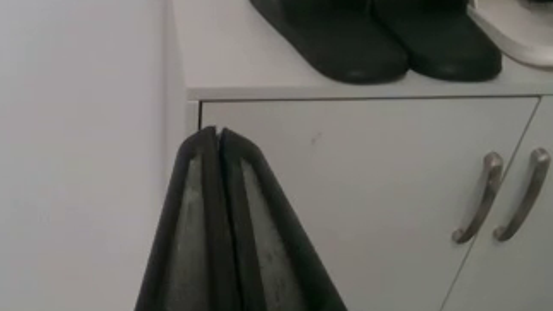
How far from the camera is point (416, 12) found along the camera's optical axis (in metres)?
0.471

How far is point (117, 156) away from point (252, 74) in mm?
385

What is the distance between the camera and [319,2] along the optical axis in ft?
1.514

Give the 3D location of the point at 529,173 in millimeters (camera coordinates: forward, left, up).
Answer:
(481, -195, -15)

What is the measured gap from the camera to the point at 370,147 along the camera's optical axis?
1.403ft

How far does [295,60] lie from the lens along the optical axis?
1.348 feet

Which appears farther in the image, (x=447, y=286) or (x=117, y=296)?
(x=117, y=296)

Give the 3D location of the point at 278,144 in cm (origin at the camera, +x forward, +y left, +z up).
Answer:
(40.3, 0.1, 0.8)

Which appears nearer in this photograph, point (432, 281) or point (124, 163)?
point (432, 281)

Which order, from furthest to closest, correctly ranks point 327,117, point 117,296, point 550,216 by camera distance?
point 117,296 → point 550,216 → point 327,117

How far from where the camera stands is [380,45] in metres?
0.416

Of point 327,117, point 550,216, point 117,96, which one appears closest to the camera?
point 327,117

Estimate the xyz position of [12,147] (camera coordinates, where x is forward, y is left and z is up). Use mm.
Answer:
(673, 338, 11)

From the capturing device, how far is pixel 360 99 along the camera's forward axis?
39.9 centimetres

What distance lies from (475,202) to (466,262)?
7.4cm

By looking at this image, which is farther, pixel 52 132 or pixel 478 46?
pixel 52 132

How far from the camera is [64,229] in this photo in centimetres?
76.2

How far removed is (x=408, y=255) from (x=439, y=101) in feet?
0.519

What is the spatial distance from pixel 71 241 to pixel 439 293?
0.500 m

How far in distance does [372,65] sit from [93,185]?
0.470m

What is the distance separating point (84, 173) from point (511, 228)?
49.7 cm

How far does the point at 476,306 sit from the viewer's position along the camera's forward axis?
1.909 feet

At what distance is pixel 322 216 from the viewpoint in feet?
1.505
